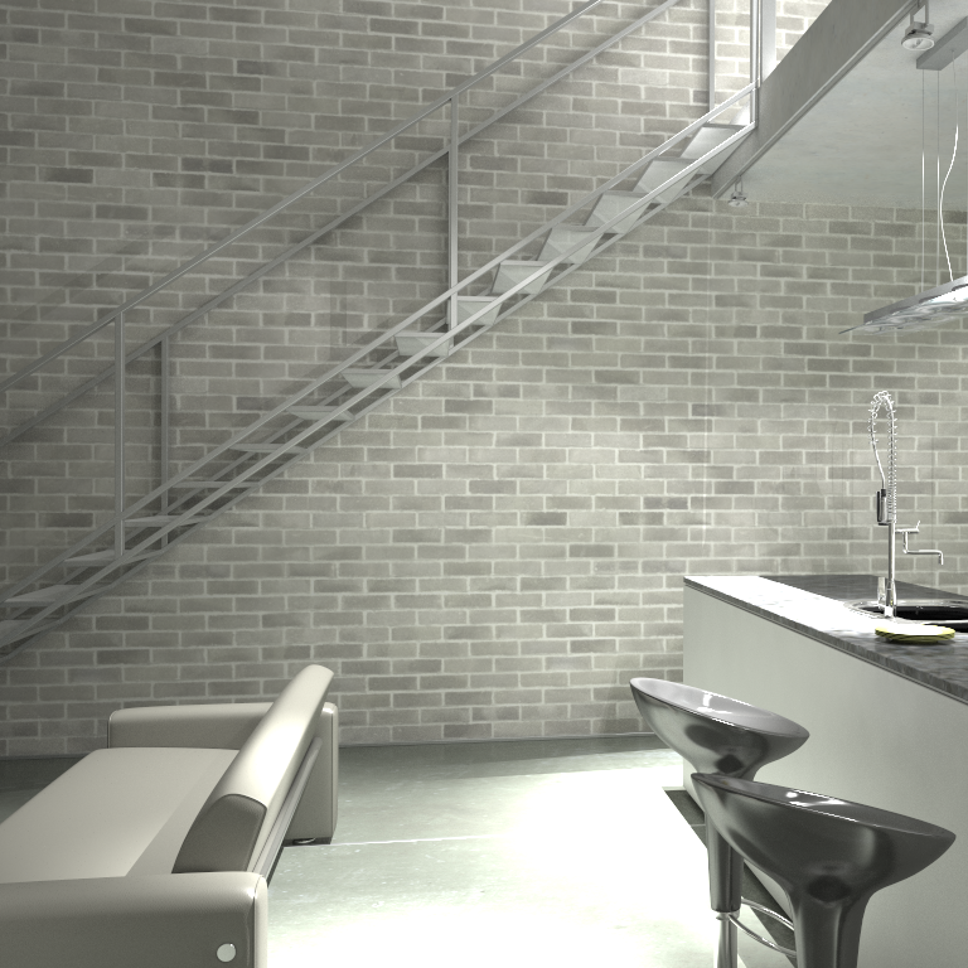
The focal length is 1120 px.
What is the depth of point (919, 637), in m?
3.115
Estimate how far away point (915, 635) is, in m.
3.115
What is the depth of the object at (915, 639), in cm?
312.3
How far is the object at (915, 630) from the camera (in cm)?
312.3
